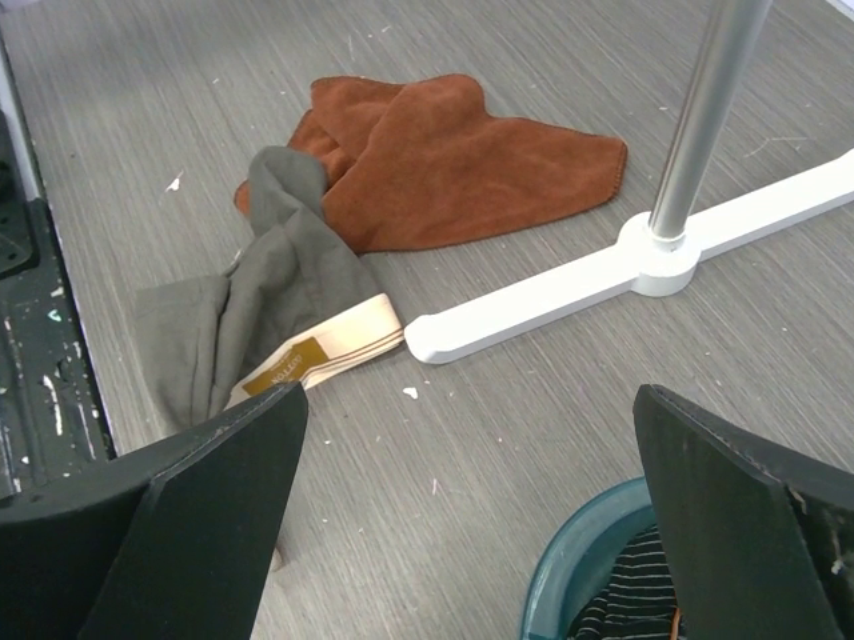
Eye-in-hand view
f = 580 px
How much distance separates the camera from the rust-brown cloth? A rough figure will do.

0.43 meters

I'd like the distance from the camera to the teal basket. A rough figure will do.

0.26 meters

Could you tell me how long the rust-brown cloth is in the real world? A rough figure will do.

0.23 meters

